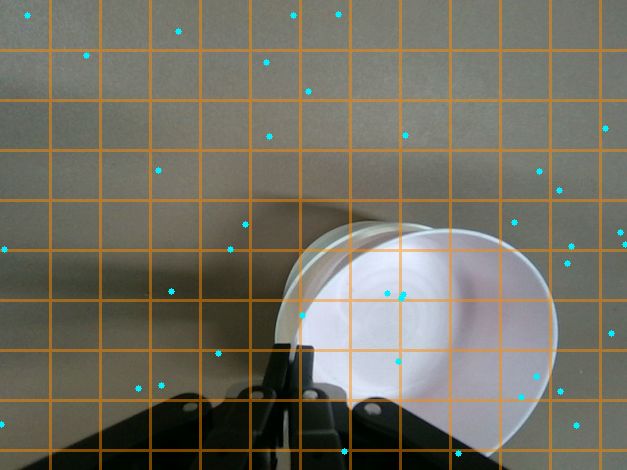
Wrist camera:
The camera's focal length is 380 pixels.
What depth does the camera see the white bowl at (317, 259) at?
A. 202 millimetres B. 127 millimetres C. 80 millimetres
A.
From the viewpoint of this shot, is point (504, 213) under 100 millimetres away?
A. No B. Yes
A.
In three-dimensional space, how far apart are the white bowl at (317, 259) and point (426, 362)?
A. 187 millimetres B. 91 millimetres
B.
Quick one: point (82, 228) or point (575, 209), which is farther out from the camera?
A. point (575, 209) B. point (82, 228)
A.
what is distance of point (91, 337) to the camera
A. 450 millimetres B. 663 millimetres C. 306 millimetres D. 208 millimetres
D.
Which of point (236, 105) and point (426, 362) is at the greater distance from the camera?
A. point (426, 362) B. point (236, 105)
A.
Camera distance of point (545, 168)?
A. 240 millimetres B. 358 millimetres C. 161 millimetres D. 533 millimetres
A.
